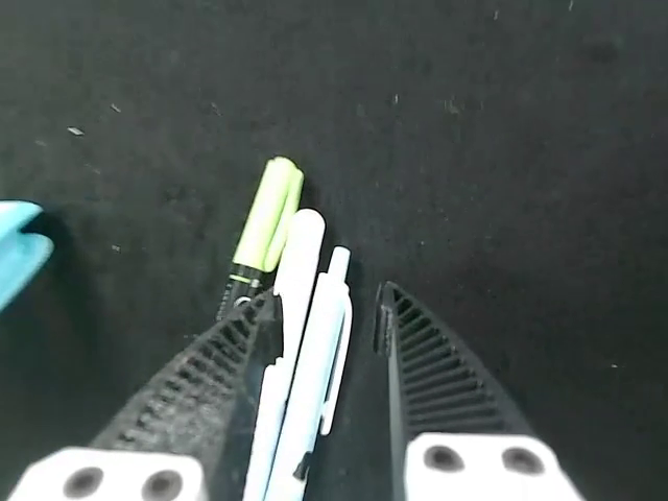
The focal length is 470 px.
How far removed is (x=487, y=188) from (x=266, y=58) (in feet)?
0.350

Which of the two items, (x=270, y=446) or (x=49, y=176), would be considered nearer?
(x=270, y=446)

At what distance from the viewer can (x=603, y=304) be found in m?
0.144

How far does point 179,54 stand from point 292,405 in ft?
0.522

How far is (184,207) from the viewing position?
19.0 cm

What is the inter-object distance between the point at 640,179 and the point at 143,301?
0.179 metres

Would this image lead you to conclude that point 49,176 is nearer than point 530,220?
No

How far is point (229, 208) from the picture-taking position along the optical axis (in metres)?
0.185

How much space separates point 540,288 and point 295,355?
0.268 ft

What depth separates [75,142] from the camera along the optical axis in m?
0.214

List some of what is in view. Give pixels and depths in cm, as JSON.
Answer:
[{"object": "pale blue pen", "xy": [318, 376], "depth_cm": 15.5}, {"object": "green-capped pen", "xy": [267, 215], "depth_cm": 16.7}, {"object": "white pen", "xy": [296, 261], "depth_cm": 16.3}]

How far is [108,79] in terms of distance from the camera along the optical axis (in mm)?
219

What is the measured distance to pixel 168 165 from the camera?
19.8cm

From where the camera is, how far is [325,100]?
18.7 cm

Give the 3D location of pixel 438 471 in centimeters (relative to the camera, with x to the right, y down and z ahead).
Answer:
(1.8, 3.6, 7.5)

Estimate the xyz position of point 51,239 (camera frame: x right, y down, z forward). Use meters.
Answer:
(-0.118, -0.002, 0.203)

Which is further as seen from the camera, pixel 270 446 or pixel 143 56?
pixel 143 56

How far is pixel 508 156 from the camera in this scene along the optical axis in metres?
0.163
